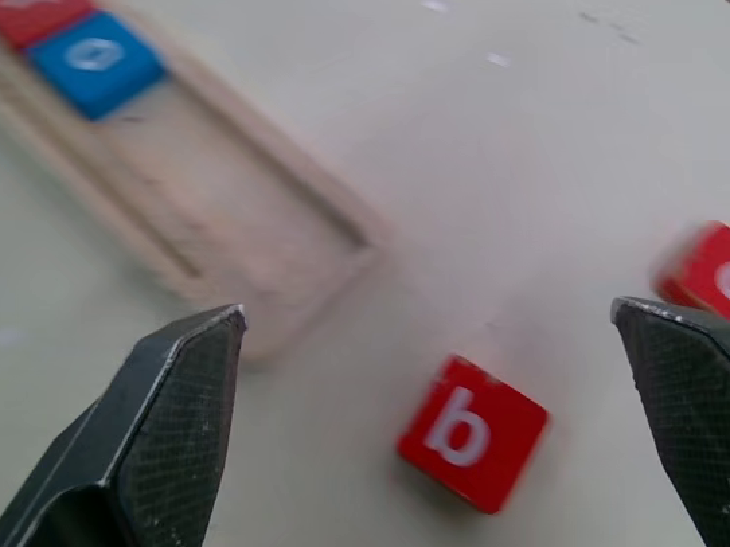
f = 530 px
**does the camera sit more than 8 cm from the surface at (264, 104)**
yes

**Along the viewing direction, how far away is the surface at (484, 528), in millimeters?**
approx. 133 mm

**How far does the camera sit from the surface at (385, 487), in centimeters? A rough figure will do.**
approx. 14 cm

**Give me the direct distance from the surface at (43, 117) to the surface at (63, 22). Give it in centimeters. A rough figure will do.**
approx. 4 cm

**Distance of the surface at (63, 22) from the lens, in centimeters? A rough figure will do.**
approx. 19 cm

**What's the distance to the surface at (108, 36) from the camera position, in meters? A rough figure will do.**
approx. 0.19 m

